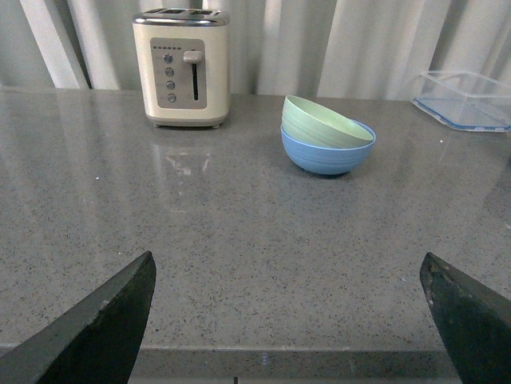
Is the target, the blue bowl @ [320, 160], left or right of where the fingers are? right
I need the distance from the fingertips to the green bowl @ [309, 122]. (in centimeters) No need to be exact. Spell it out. thirty-two centimetres
